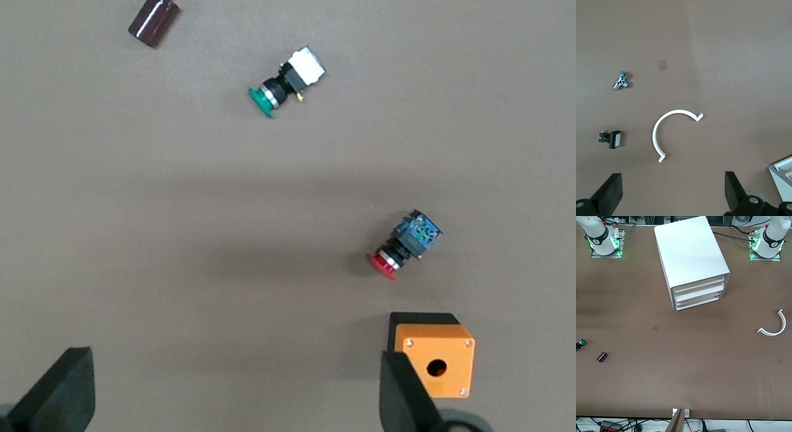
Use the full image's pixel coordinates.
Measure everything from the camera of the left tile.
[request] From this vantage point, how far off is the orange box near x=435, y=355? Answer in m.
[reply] I'd say 0.543 meters.
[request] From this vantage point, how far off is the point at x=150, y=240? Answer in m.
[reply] I'd say 0.559 meters.
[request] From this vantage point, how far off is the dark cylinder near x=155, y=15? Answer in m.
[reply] I'd say 0.476 meters.
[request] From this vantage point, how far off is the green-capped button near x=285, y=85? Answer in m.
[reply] I'd say 0.500 meters.
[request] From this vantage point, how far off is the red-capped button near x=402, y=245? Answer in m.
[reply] I'd say 0.551 meters.
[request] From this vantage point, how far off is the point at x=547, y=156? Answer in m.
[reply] I'd say 0.552 meters.
